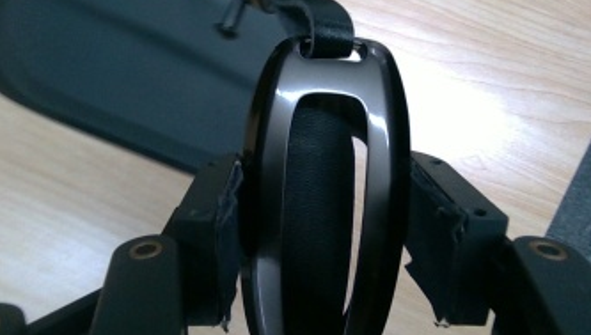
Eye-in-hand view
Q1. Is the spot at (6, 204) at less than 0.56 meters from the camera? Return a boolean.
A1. true

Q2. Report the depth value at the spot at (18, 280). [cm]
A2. around 32.3 centimeters

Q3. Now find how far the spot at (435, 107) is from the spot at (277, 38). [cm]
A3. around 13.9 centimeters

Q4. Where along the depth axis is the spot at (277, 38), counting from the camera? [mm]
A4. around 307 millimeters

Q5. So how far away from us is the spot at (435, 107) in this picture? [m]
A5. around 0.312 meters

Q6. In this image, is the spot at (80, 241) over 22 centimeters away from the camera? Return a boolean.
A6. true

